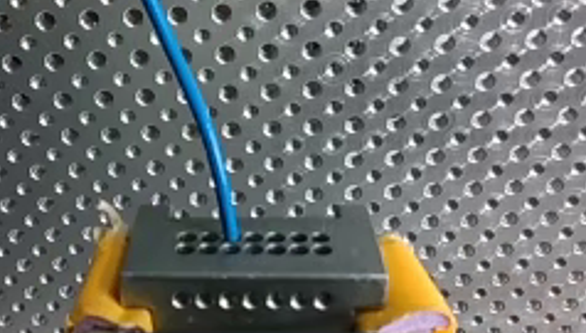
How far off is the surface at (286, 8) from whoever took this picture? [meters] It's about 0.329 m away.
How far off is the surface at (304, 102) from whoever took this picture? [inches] I'd estimate 13.9 in.
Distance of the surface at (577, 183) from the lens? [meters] That's 0.384 m.
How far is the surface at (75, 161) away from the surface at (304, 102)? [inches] Straight line: 4.7 in.
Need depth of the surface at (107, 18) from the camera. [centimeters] I'd say 32.9 cm.
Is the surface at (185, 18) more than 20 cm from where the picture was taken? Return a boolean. true
